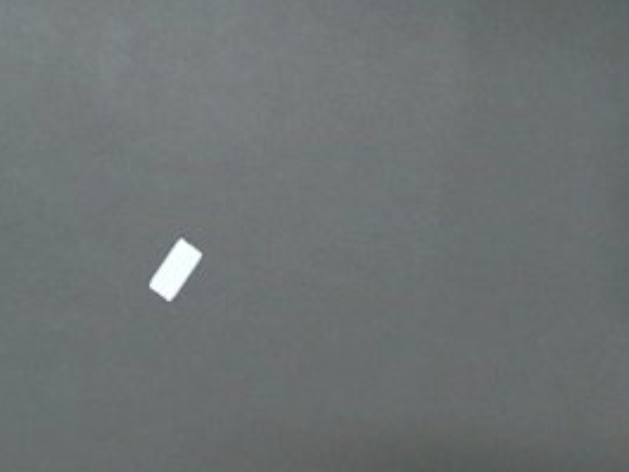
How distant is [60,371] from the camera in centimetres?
58.9

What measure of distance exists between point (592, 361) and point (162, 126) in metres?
0.31

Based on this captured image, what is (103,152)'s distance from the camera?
1.915ft

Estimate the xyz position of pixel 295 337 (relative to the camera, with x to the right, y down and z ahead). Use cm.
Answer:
(-1.2, 6.6, 58.8)

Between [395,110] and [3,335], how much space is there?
11.26 inches

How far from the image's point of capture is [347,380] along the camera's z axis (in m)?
0.59

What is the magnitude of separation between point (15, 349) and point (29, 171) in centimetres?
11.3

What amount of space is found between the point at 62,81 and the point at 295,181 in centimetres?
15.6

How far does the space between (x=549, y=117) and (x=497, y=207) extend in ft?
0.21

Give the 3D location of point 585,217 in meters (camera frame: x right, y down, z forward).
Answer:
(0.173, -0.012, 0.585)

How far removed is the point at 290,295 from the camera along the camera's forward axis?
0.59 m

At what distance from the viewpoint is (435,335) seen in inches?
23.15

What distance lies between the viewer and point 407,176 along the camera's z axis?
1.918 feet

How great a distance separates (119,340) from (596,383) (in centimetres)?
30.9

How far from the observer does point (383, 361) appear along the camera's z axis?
589 millimetres

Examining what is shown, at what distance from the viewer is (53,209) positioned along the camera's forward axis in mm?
585

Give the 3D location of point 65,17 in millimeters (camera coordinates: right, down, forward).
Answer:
(-153, -133, 581)

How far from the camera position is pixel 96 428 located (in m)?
0.59
